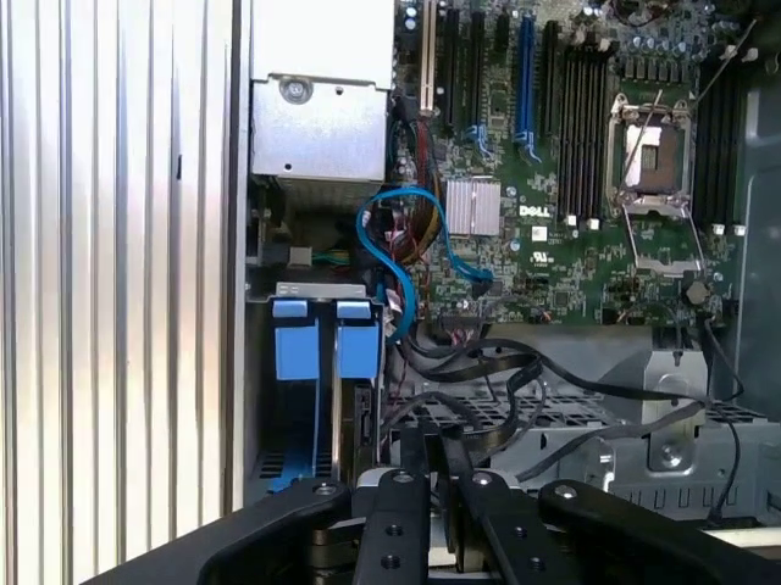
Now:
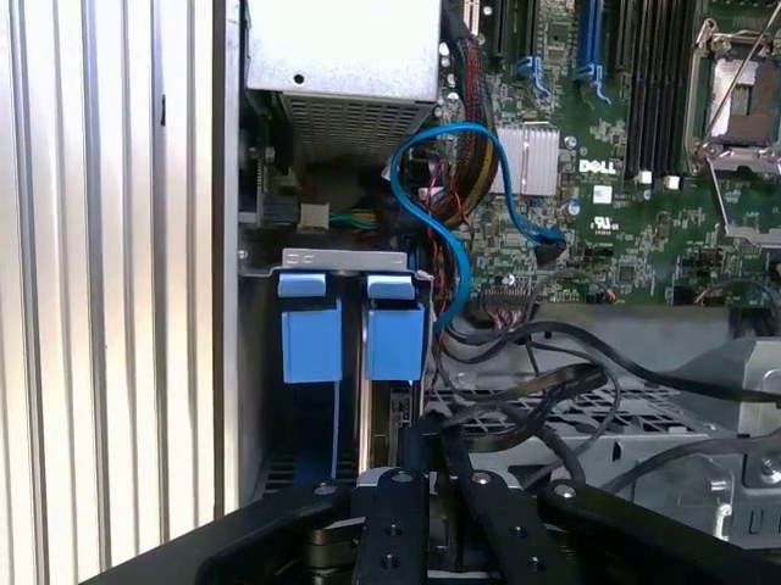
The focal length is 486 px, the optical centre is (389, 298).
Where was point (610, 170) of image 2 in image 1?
[545, 213]
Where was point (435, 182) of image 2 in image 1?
[397, 227]
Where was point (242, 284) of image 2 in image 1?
[246, 309]
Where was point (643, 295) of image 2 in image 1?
[577, 316]
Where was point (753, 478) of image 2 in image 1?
[656, 463]
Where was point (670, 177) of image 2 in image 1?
[592, 219]
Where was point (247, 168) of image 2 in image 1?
[251, 225]
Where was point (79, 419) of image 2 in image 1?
[104, 423]
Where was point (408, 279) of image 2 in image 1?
[366, 304]
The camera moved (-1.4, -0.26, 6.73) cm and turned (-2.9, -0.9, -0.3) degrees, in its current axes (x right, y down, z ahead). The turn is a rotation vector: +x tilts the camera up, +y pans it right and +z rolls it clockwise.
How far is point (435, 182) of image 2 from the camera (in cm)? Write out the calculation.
In image 1: (397, 227)
Lens distortion: small
Corrected for the turn = (397, 227) rotated by (2.9, 0.9, 0.3) degrees = (405, 202)
Parallax in x = 405 - 435 = -30 px
Pixels from centre = 405 - 389 = 16 px
Depth = (focal length * move right - pixels from centre * move ahead) / parallax = (486 * (-1.4) - 16 * 6.73) / (-30) = (-680.4 - 107.68) / (-30) = -788.08 / (-30) = 26.3 cm
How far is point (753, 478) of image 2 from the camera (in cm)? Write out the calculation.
In image 1: (656, 463)
Lens distortion: small
Corrected for the turn = (656, 463) rotated by (2.9, 0.9, 0.3) degrees = (661, 439)
Parallax in x = 661 - 753 = -92 px
Pixels from centre = 661 - 389 = 272 px
Depth = (focal length * move right - pixels from centre * move ahead) / parallax = (486 * (-1.4) - 272 * 6.73) / (-92) = (-680.4 - 1830.56) / (-92) = -2510.96 / (-92) = 27.3 cm
